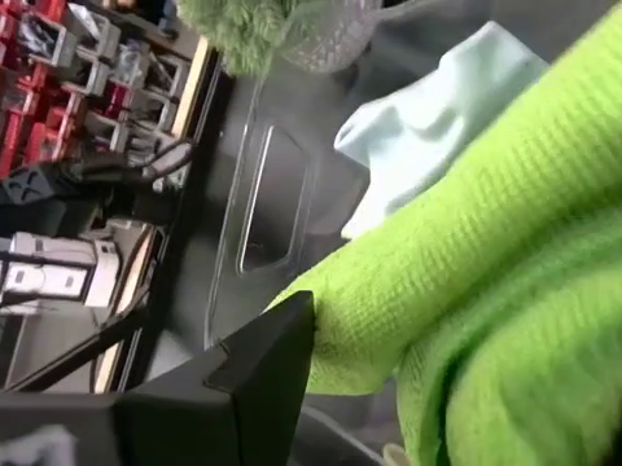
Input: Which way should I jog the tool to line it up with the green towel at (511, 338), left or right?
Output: right
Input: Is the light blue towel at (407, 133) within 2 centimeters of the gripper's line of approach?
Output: No
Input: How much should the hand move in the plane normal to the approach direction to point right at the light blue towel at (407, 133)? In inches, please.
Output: right: 0.3, up: 1.2
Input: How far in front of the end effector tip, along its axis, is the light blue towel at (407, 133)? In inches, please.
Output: 4.2
